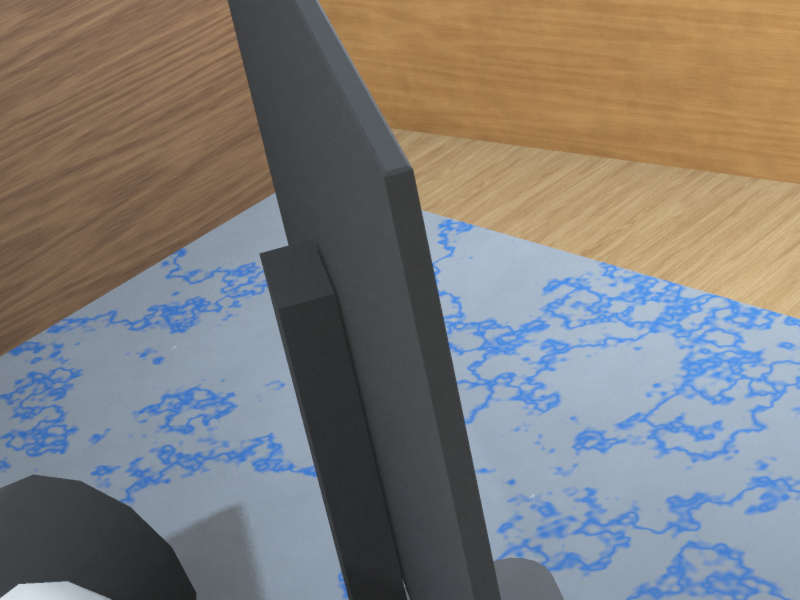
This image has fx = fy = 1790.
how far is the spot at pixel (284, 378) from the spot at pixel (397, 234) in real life 785mm
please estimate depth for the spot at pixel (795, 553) 991mm
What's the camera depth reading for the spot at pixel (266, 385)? 1248mm
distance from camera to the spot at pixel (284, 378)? 1252mm
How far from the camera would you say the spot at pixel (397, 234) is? 475mm
